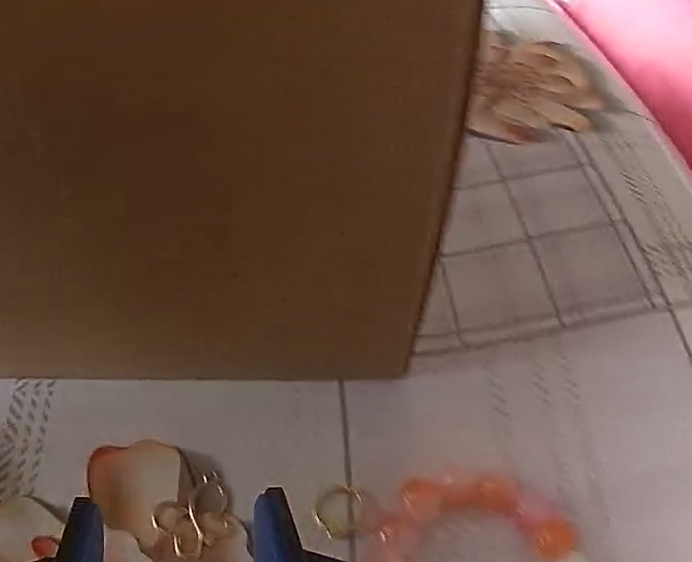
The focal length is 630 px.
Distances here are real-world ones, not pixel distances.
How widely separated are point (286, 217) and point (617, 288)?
109 millimetres

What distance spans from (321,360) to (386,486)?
3.5 cm

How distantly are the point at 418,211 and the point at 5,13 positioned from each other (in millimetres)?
80

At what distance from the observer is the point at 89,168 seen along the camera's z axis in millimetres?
103

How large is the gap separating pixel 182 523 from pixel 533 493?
0.08 meters

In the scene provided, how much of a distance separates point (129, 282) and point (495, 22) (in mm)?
238

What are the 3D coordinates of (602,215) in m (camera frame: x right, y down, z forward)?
(0.086, -0.023, 0.194)

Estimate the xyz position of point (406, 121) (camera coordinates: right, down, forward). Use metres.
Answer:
(0.011, -0.026, 0.103)

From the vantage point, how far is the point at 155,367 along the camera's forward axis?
15.6cm

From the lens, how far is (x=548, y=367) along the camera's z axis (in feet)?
0.53

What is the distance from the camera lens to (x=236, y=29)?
0.283ft

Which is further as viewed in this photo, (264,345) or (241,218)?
(264,345)

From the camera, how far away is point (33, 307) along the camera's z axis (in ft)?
0.43

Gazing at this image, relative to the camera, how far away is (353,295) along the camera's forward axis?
13.8cm

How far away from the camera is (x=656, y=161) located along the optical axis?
0.700 feet

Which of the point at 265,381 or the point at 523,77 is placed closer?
the point at 265,381

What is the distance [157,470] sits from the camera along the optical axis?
5.67 inches

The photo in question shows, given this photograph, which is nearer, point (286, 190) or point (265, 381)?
point (286, 190)

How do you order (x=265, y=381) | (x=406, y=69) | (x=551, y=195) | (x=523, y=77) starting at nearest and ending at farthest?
(x=406, y=69) < (x=265, y=381) < (x=551, y=195) < (x=523, y=77)

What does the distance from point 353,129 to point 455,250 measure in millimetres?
97

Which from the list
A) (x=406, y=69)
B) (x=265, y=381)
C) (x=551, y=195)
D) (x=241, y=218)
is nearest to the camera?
(x=406, y=69)

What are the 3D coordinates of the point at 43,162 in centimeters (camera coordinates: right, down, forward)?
(-5.2, -2.2, 10.0)

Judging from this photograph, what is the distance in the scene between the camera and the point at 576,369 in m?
0.16
